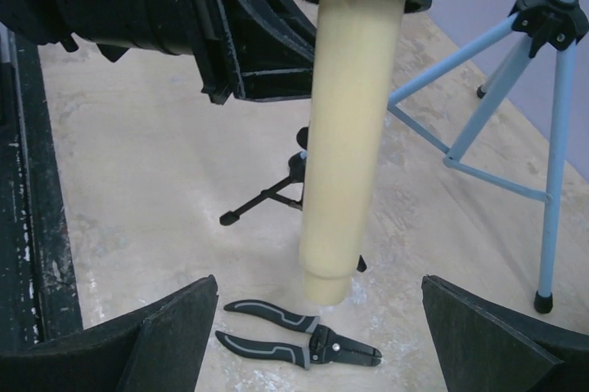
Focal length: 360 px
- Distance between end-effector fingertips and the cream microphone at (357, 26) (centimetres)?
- 10 cm from the fingertips.
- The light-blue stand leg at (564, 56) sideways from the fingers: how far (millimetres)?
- Roughly 213 mm to the right.
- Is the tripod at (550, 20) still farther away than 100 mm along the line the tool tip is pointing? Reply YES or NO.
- YES
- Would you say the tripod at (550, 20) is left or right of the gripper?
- It's right for the tripod at (550, 20).
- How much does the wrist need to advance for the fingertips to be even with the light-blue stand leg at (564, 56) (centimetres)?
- 22 cm.
